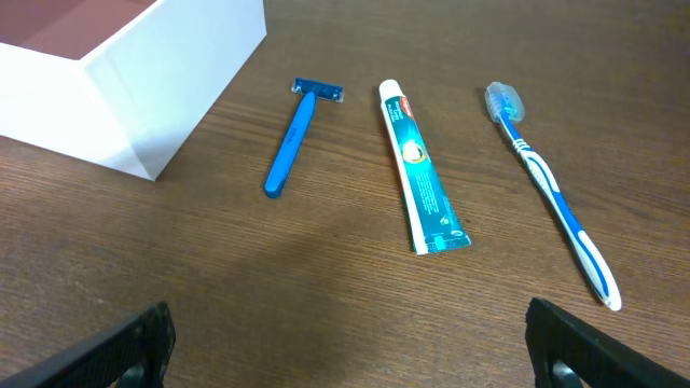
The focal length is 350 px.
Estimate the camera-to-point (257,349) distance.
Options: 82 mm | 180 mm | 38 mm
180 mm
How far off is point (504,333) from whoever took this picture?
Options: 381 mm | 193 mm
193 mm
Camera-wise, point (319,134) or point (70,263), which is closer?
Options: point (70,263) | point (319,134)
point (70,263)
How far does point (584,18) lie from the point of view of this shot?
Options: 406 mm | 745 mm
406 mm
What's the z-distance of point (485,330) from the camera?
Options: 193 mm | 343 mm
193 mm
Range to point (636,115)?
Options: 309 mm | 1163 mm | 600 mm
309 mm
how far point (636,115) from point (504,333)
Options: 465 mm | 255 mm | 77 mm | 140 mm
255 mm
